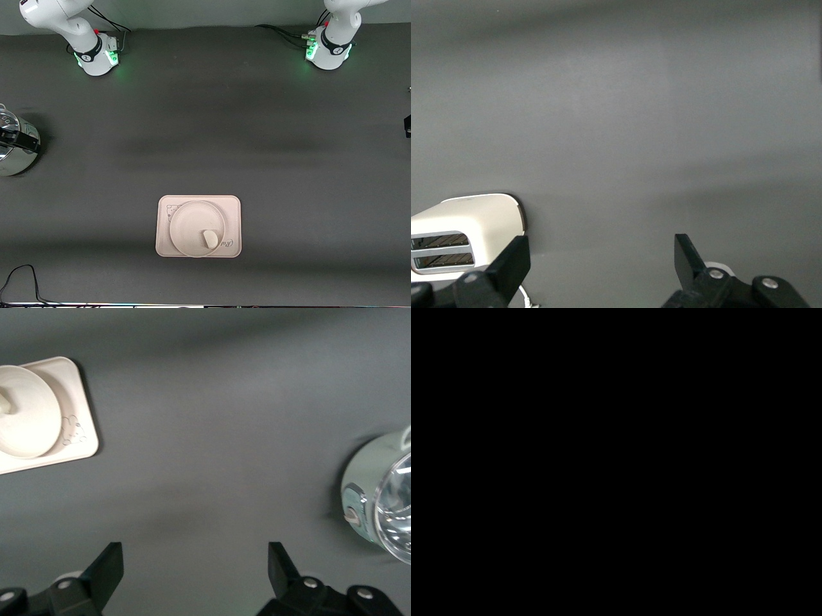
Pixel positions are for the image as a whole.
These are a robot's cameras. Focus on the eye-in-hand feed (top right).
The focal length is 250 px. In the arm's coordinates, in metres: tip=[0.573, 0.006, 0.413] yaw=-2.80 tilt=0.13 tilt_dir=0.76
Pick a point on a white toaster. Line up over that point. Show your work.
White toaster: pixel (469, 221)
Going straight down, the gripper lands at: (635, 157)
Error right in the image ≈ -0.315 m
Error up in the image ≈ -0.101 m
Image right, in the arm's axes = (cos(yaw), sin(yaw)) = (cos(-2.80), sin(-2.80)) = (-0.942, -0.335)
Image up, in the arm's axes = (-sin(yaw), cos(yaw)) = (0.335, -0.942)
Move = error right × image right + error up × image up = -0.315 × (-0.942, -0.335) + (-0.101) × (0.335, -0.942) = (0.263, 0.201) m
Goal = tip + move = (0.573, 0.006) + (0.263, 0.201) = (0.836, 0.207) m
Distance to move = √(0.263² + 0.201²) = 0.331 m
Lined up already (within 0.02 m)? 0.331 ≥ 0.02, so no
